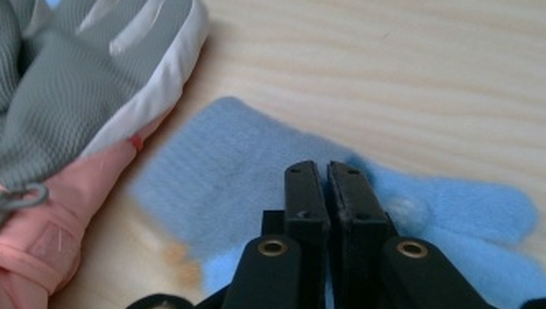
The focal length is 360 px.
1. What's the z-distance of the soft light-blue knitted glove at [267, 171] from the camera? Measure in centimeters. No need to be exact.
15 centimeters
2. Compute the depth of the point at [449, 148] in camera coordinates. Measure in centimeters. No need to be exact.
14 centimeters
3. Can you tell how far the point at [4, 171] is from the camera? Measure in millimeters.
116 millimeters
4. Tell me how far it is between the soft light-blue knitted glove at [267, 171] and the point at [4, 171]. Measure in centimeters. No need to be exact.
9 centimeters
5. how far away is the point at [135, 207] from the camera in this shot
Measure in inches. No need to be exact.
6 inches
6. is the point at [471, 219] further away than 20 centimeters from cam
No
